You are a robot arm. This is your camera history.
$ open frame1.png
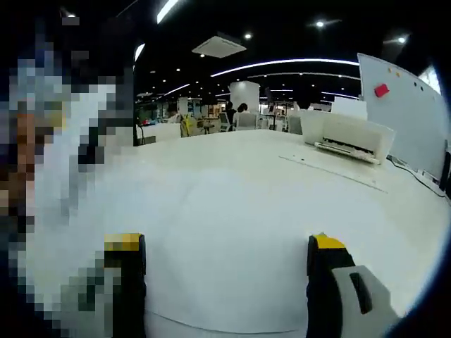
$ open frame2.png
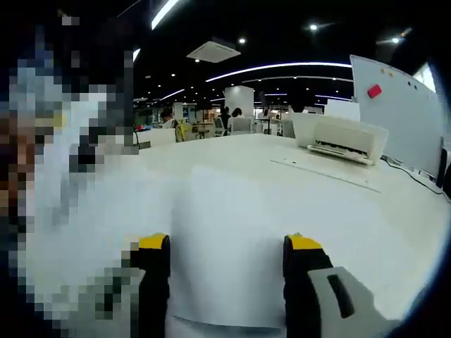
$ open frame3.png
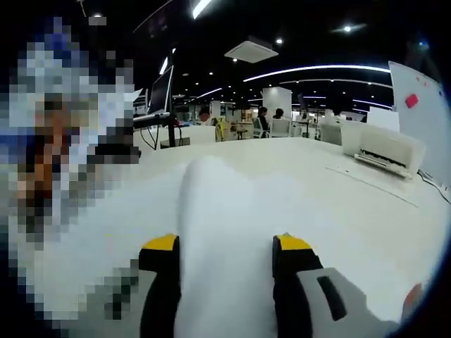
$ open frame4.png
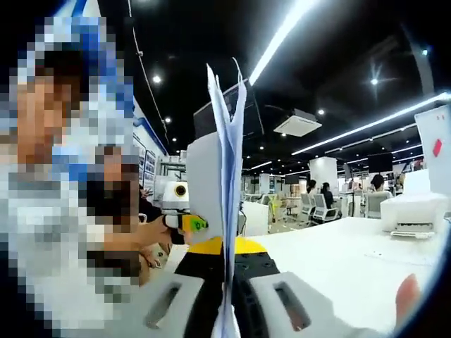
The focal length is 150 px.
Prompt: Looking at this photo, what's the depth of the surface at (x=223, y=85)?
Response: ~248.7 cm.

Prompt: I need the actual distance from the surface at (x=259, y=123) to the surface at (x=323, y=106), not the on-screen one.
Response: ~305.8 cm.

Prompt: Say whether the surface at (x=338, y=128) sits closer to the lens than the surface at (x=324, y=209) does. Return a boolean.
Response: False

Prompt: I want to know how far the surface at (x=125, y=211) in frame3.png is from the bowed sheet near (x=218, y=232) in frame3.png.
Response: ~12.8 cm.

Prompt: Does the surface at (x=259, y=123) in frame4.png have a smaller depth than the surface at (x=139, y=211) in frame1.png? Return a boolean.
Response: False

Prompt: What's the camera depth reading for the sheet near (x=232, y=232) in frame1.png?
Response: ~12.6 cm.

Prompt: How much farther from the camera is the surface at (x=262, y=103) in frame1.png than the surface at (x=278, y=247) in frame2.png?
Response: 596.1 cm.

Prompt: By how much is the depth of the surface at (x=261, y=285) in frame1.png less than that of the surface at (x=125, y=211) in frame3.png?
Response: 8.3 cm.

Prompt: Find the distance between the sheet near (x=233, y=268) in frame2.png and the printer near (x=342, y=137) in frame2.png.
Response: ~61.6 cm.

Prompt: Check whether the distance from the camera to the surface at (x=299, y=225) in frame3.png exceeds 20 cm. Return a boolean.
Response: False

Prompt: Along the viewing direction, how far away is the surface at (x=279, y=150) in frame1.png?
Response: ~41.5 cm.

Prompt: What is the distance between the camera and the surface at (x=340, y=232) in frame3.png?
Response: ~11.5 cm.

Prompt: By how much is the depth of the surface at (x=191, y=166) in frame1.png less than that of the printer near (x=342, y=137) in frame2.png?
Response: 16.2 cm.

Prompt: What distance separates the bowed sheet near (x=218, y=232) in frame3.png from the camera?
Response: ~13.4 cm.

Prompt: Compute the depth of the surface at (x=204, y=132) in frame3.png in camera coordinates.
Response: ~196.8 cm.

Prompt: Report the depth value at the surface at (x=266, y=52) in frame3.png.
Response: ~237.9 cm.

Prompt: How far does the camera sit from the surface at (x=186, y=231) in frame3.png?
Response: ~13.3 cm.

